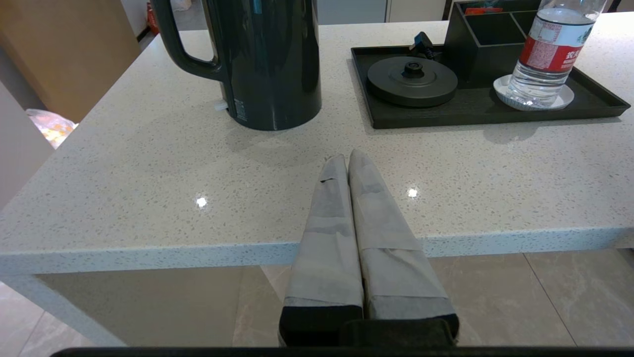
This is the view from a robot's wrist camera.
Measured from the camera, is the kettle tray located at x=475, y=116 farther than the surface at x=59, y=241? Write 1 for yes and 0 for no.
1
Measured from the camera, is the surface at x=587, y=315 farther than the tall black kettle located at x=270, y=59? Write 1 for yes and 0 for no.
1
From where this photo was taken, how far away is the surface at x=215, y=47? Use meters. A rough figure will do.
~0.40 meters
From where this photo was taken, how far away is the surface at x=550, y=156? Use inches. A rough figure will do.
~16 inches
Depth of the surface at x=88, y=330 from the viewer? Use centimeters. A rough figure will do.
~45 centimeters
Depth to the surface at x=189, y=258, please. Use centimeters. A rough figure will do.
~33 centimeters
